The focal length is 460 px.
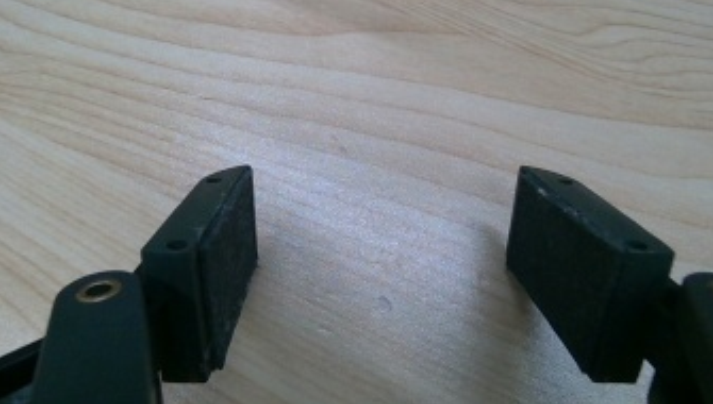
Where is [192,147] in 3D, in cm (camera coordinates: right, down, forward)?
(-4.4, -1.5, 12.3)

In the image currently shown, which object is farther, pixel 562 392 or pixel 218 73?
pixel 218 73

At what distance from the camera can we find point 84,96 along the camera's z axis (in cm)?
13.0

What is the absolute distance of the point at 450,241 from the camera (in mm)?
113

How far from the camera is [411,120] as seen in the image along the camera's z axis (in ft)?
0.425

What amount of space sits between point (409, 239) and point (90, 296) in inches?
2.76

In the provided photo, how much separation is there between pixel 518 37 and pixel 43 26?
0.495ft

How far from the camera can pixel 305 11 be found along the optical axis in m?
0.148

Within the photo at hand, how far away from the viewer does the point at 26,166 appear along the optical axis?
0.390 feet

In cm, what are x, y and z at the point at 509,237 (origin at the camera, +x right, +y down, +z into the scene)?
(3.5, 0.8, 10.8)

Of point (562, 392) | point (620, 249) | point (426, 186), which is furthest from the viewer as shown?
point (426, 186)

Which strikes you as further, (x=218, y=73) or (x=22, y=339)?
(x=218, y=73)

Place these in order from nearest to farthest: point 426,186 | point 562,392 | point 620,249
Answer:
1. point 620,249
2. point 562,392
3. point 426,186

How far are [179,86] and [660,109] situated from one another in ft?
0.460

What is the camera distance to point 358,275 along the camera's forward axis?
0.108 meters

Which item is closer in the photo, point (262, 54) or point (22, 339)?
point (22, 339)

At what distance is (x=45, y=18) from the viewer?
0.471 feet

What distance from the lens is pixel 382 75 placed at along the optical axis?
13.6cm

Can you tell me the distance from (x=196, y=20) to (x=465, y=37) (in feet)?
0.281

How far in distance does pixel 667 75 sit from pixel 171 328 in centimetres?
15.3

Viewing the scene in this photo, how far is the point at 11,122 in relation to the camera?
125mm

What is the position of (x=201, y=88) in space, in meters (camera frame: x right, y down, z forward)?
(-0.045, -0.033, 0.132)

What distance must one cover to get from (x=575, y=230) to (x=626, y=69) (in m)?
0.094
